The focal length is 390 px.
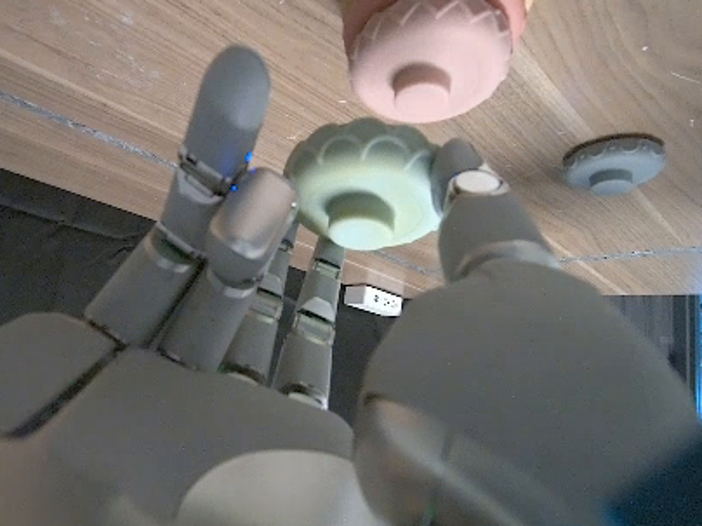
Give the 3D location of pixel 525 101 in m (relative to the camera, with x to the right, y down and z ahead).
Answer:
(0.116, -0.103, 0.304)

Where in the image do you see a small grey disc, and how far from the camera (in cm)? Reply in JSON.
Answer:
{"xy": [615, 164], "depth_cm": 34.0}

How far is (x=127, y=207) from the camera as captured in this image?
60.4cm

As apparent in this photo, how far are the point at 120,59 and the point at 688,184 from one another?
1.565 feet

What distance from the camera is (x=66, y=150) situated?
1.402 ft

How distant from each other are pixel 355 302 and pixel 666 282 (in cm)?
53.4

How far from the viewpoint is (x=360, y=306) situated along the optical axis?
959mm

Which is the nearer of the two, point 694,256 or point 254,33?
point 254,33

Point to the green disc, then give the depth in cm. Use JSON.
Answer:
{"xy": [365, 190], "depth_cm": 13.1}

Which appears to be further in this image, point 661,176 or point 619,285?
point 619,285

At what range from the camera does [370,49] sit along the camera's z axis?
0.188 m

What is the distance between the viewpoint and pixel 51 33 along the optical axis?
0.257 m

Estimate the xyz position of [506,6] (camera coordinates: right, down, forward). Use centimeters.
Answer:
(6.3, -10.1, 18.7)

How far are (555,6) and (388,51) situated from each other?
10.4cm

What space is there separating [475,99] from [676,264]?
1.698 feet

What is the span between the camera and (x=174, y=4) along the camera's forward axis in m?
0.232

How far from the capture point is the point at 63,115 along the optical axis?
1.176 feet

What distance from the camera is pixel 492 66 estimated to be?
19.4 centimetres

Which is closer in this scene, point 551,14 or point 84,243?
point 551,14
